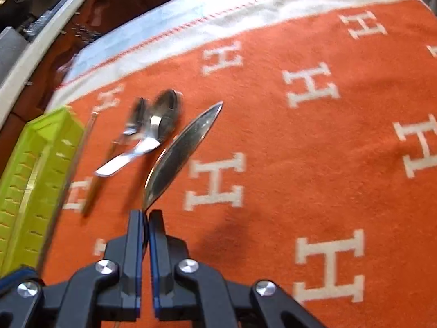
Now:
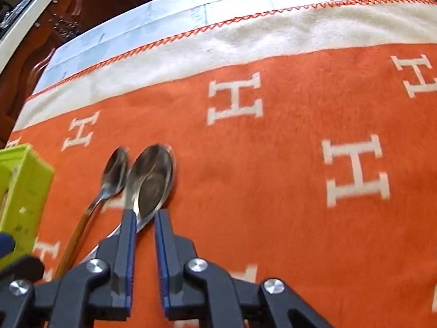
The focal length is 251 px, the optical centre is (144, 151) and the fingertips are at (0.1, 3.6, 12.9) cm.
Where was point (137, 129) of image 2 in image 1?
[153, 88]
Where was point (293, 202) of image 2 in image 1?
[265, 109]
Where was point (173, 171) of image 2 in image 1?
[179, 104]
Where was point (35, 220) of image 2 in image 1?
[69, 165]
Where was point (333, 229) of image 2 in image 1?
[297, 120]
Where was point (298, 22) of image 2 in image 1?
[270, 6]
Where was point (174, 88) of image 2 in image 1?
[179, 59]
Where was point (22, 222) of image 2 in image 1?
[58, 167]
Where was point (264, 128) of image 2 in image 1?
[242, 71]
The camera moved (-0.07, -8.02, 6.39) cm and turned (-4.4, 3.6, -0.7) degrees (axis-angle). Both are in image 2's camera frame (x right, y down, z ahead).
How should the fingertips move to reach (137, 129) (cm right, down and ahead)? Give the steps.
In image 1: (153, 88)
Lens distortion: small
Without the rotation = (153, 88) rotated by (4.4, -3.6, 0.7) degrees = (138, 67)
Disparity in y = 67 − 129 = -62 px
Pixels from centre = 67 − 151 = -84 px
Depth = (focal length × move down − pixels from centre × move ahead) / disparity = (251 × (-8.02) − (-84) × 6.39) / (-62) = (-2013.02 − (-536.76)) / (-62) = -1476.26 / (-62) = 23.8 cm
Right of the camera = (x − centre x) × depth / focal length = (137 − 144) × 23.8 / 251 = -0.7 cm
Down from the camera = (y − centre y) × depth / focal length = (129 − 151) × 23.8 / 251 = -2.1 cm
Offset = (right, down, depth) − fingertips = (-0.7, -2.1, 23.8) − (0.1, 3.6, 12.9) = (-0.8, -5.7, 10.9) cm
Between the fingers? no
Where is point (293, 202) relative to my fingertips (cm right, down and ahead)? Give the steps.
In image 1: (265, 109)
Lens distortion: too large to triangulate
Depth ≈ 13.1 cm
Right of the camera ≈ 9.1 cm
Down from the camera ≈ 3.1 cm
Offset = (right, down, depth) − fingertips = (9.1, 3.1, 13.1) − (0.1, 3.6, 12.9) = (9.0, -0.5, 0.2) cm
Between the fingers? no
